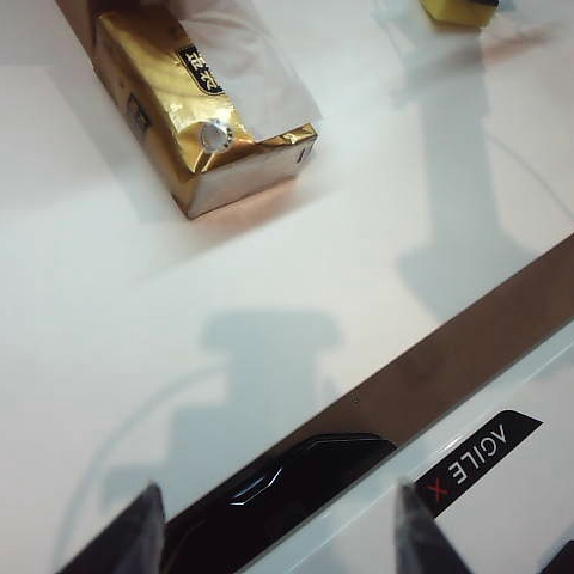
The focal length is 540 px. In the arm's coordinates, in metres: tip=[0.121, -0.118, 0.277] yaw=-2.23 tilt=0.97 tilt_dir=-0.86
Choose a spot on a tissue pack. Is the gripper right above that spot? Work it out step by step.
Tissue pack: pixel (152, 68)
Spot straight below the gripper: (186, 530)
Gap right in the image ≈ -0.062 m
Gap up in the image ≈ 0.273 m
Image right, in the arm's axes = (cos(yaw), sin(yaw)) = (cos(-2.23), sin(-2.23)) = (-0.612, -0.790)
Image up, in the arm's axes = (-sin(yaw), cos(yaw)) = (0.790, -0.612)
Move = gap right * image right + gap up * image up = -0.062 * (-0.612, -0.790) + 0.273 * (0.790, -0.612) = (0.254, -0.118) m
New position = tip + move = (0.121, -0.118) + (0.254, -0.118) = (0.375, -0.236) m
Distance to move = sqrt(0.254^2 + (-0.118)^2) = 0.280 m
Lined up (within 0.02 m)? 0.280 >= 0.02, so no
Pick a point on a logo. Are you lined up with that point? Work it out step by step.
Logo: pixel (450, 478)
Spot straight below the gripper: (186, 530)
Gap right in the image ≈ 0.181 m
Gap up in the image ≈ 0.039 m
Image right, in the arm's axes = (cos(yaw), sin(yaw)) = (cos(-2.23), sin(-2.23)) = (-0.612, -0.790)
Image up, in the arm's axes = (-sin(yaw), cos(yaw)) = (0.790, -0.612)
Move = gap right * image right + gap up * image up = 0.181 * (-0.612, -0.790) + 0.039 * (0.790, -0.612) = (-0.080, -0.167) m
New position = tip + move = (0.121, -0.118) + (-0.080, -0.167) = (0.041, -0.285) m
Distance to move = sqrt((-0.080)^2 + (-0.167)^2) = 0.185 m
Lined up (within 0.02 m)? 0.185 >= 0.02, so no
